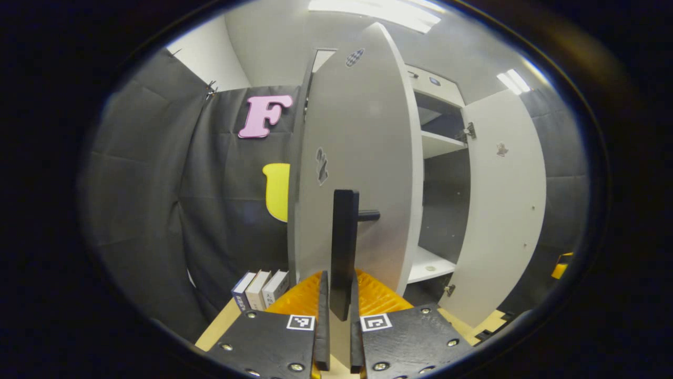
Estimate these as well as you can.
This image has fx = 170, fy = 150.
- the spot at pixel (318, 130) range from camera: 0.28 m
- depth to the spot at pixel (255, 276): 0.51 m
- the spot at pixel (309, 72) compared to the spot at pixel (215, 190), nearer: the spot at pixel (309, 72)
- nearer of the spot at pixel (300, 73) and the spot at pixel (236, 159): the spot at pixel (236, 159)
